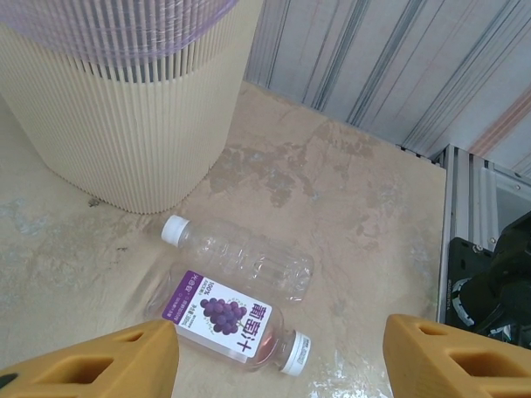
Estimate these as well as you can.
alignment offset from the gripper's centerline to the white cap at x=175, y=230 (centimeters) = left: 10.8, down: 10.7
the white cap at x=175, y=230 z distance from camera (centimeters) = 35.7
